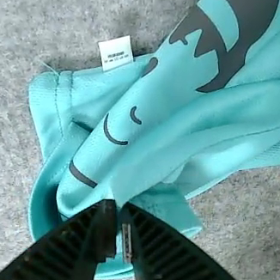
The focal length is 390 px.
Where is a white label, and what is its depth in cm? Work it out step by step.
Position in the image: (115, 52)
Endpoints: (100, 57), (131, 50)
Apparent size = sqrt((131 - 100)^2 + (57 - 50)^2) = 32 px
Real size ≈ 1.5 cm
Depth = focal length * real size / apparent size = 390 * 1.5 / 32 = 18.3 cm
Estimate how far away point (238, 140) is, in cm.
17.1
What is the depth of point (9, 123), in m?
0.197
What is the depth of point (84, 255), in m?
0.106
